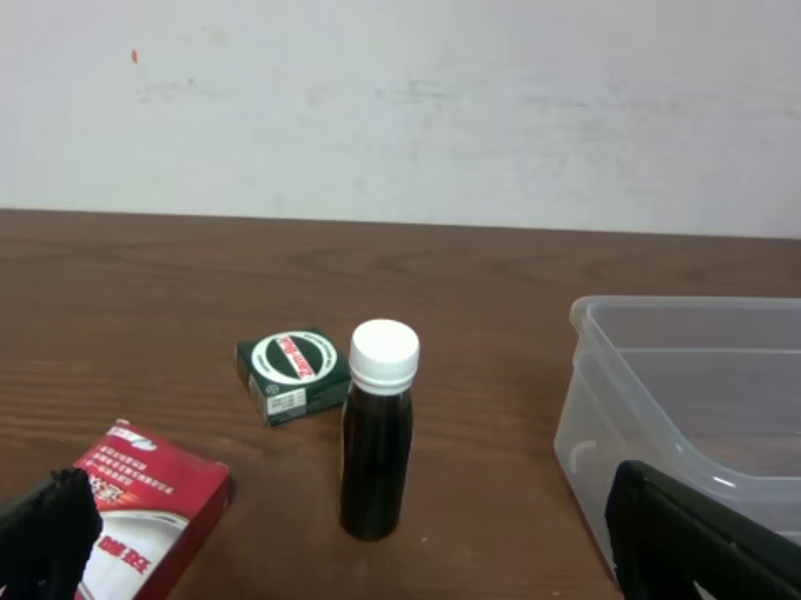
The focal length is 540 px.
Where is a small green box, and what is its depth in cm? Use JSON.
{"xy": [292, 367], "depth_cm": 34.9}
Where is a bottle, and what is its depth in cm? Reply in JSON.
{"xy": [386, 347], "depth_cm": 22.9}
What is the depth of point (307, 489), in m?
0.302
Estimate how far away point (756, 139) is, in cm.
56.7
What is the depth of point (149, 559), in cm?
22.8
